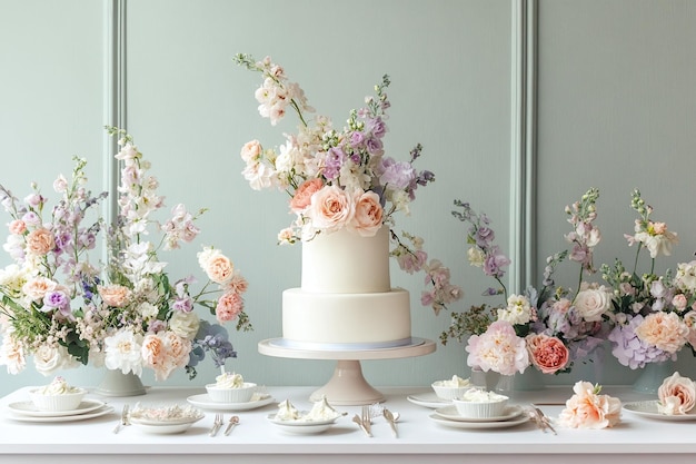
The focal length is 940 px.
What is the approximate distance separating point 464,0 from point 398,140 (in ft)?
1.45

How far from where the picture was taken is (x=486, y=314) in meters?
2.57

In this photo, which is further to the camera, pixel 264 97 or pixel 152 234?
pixel 152 234

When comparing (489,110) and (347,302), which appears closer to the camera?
(347,302)

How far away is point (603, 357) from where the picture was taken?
2.45 metres

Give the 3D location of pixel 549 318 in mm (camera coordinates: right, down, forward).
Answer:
(501, 215, 2334)

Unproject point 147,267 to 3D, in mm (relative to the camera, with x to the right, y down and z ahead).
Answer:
(-490, 87, 2293)

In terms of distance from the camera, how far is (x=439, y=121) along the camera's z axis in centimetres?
266

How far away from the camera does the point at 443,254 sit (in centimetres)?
265

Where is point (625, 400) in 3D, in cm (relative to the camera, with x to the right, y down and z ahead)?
(70, 42, 237)

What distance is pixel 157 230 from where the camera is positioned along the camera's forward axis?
2.61 metres

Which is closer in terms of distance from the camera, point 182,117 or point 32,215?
point 32,215

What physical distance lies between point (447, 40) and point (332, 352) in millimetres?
1015

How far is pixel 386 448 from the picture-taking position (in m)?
1.86

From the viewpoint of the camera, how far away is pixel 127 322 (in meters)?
2.27

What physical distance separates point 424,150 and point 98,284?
965 mm

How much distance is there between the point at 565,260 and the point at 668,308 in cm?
38

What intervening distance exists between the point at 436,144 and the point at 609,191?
51cm

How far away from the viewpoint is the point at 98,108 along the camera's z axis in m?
2.67

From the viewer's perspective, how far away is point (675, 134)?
8.72ft

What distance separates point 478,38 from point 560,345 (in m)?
0.92
